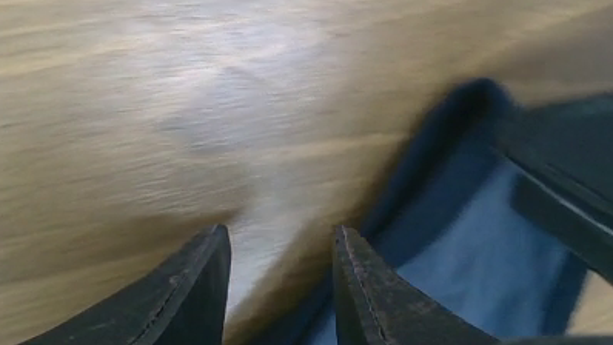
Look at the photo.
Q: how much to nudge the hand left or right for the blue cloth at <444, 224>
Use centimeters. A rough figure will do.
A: Estimate: 5 cm right.
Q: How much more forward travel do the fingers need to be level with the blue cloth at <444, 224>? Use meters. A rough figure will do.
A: Roughly 0.03 m ahead of the tips.
